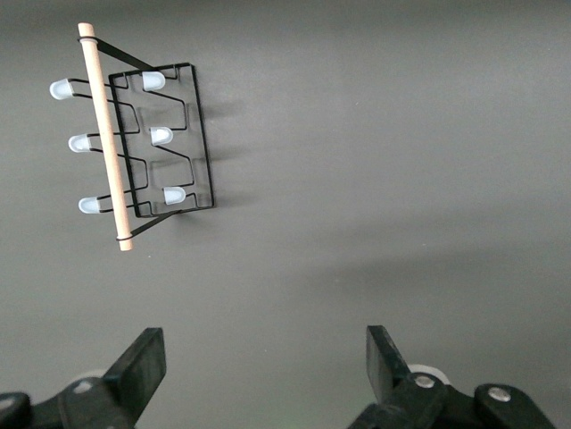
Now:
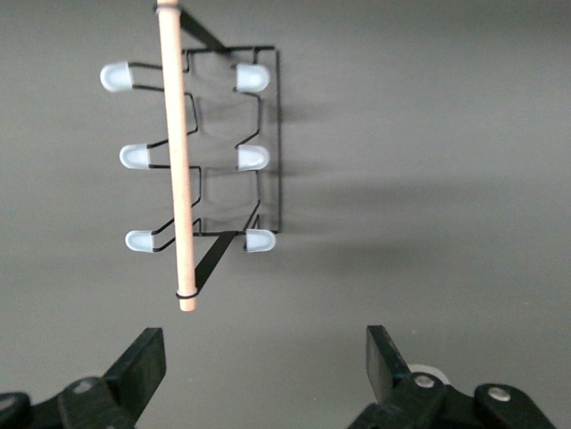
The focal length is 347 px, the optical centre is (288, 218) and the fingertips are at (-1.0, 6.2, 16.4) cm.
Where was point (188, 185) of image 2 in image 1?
[115, 157]
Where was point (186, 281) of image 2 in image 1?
[123, 228]
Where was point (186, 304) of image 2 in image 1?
[124, 244]
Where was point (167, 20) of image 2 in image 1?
[87, 46]
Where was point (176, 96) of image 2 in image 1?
[99, 96]
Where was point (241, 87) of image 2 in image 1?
[146, 87]
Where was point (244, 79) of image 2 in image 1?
[147, 81]
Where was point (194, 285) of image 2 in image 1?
[130, 231]
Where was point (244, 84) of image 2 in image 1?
[148, 85]
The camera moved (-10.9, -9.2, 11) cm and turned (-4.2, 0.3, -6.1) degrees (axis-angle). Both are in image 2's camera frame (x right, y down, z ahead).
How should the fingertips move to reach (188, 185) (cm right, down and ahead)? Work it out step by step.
Match in image 1: (115, 157)
Lens distortion: small
Without the rotation = (115, 157) rotated by (4.2, -0.3, 6.1) degrees = (119, 112)
Parallax in y = 112 - 185 = -73 px
Pixels from centre = 112 - 218 = -106 px
Depth = (focal length · move down - pixels from centre · move ahead) / parallax = (347 · (-9.2) - (-106) · 11) / (-73) = (-3192.4 - (-1166)) / (-73) = -2026.4 / (-73) = 27.8 cm
Right of the camera = (x - centre x) · depth / focal length = (188 - 288) · 27.8 / 347 = -8.0 cm
Down from the camera = (y - centre y) · depth / focal length = (185 - 218) · 27.8 / 347 = -2.6 cm
Offset = (right, down, depth) - fingertips = (-8.0, -2.6, 27.8) - (-1.0, 6.2, 16.4) = (-7.0, -8.8, 11.4) cm
Between the fingers? no
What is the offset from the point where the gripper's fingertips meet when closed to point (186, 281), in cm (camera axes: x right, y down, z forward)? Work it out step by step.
Match in image 1: (123, 228)
Lens distortion: small
Without the rotation = (123, 228) rotated by (4.2, -0.3, 6.1) degrees = (122, 185)
Parallax in y = 185 - 281 = -96 px
Pixels from centre = 185 - 218 = -33 px
Depth = (focal length · move down - pixels from centre · move ahead) / parallax = (347 · (-9.2) - (-33) · 11) / (-96) = (-3192.4 - (-363)) / (-96) = -2829.4 / (-96) = 29.5 cm
Right of the camera = (x - centre x) · depth / focal length = (186 - 288) · 29.5 / 347 = -8.7 cm
Down from the camera = (y - centre y) · depth / focal length = (281 - 218) · 29.5 / 347 = 5.4 cm
Offset = (right, down, depth) - fingertips = (-8.7, 5.4, 29.5) - (-1.0, 6.2, 16.4) = (-7.7, -0.8, 13.1) cm
Between the fingers? no
